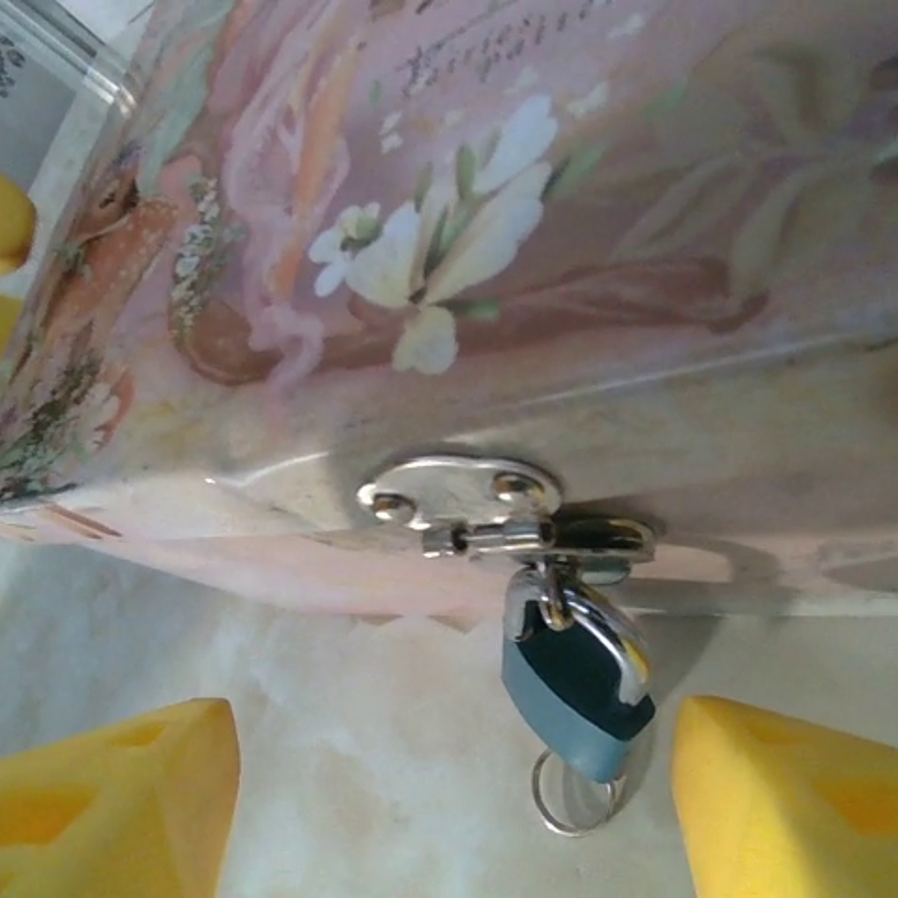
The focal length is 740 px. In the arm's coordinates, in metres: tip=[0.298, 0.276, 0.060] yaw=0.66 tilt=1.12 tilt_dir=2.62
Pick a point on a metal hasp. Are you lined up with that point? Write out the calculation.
Metal hasp: at (470, 502)
Where the gripper would land, going straight down: (630, 773)
Error right in the picture ≈ 0.021 m (measured in the arm's xy plane; from this camera angle, the point appears left of the landing spot)
Error up in the picture ≈ 0.016 m
Picture right, in the arm's axes = (cos(yaw), sin(yaw)) = (cos(0.66), sin(0.66)) = (0.790, 0.613)
Picture up, in the arm's axes = (-sin(yaw), cos(yaw)) = (-0.613, 0.790)
Move = error right * picture right + error up * picture up = 0.021 * (0.790, 0.613) + 0.016 * (-0.613, 0.790) = (0.007, 0.026) m
Target = tip + move = (0.298, 0.276) + (0.007, 0.026) = (0.305, 0.302) m
Length of the move = sqrt(0.007^2 + 0.026^2) = 0.027 m
Lined up (within 0.02 m)? 0.027 >= 0.02, so no
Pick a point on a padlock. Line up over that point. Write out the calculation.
Padlock: at (579, 678)
Where the gripper would land, going straight down: (630, 773)
Error right in the picture ≈ 0.014 m (measured in the arm's xy plane; from this camera angle, the point appears left of the landing spot)
Error up in the picture ≈ 0.005 m
Picture right, in the arm's axes = (cos(yaw), sin(yaw)) = (cos(0.66), sin(0.66)) = (0.790, 0.613)
Picture up, in the arm's axes = (-sin(yaw), cos(yaw)) = (-0.613, 0.790)
Move = error right * picture right + error up * picture up = 0.014 * (0.790, 0.613) + 0.005 * (-0.613, 0.790) = (0.008, 0.013) m
Target = tip + move = (0.298, 0.276) + (0.008, 0.013) = (0.306, 0.289) m
Length of the move = sqrt(0.008^2 + 0.013^2) = 0.015 m
Lined up before moving (within 0.02 m)? 0.015 < 0.02, so yes
